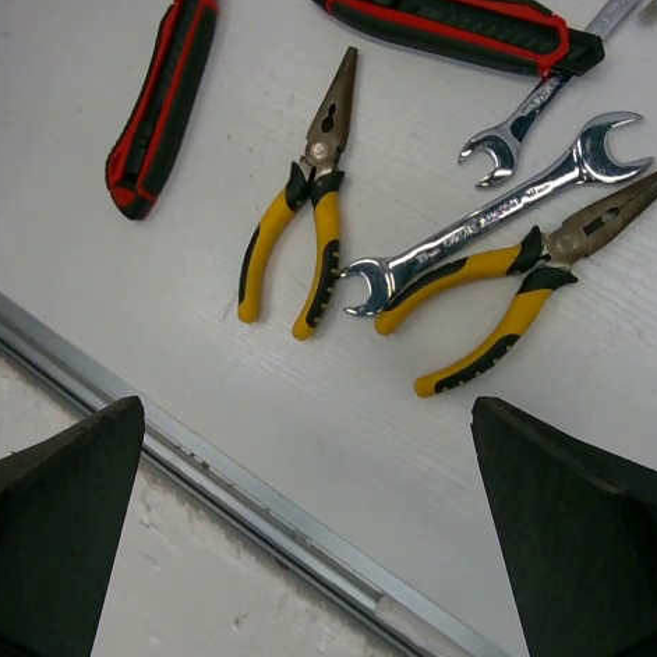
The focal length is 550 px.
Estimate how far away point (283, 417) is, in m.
0.33
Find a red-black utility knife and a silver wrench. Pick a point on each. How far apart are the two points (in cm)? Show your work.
Red-black utility knife: at (145, 151), depth ≈ 33.4 cm
Silver wrench: at (589, 162), depth ≈ 26.5 cm
Offset in the image plane ≈ 23.8 cm
Depth offset = 33.4 - 26.5 = 6.9 cm
Straight-line distance = √(offset in the image plane² + depth offset²) = √(23.8² + 6.9²) = 24.8 cm
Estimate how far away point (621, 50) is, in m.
0.26
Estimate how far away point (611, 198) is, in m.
0.26
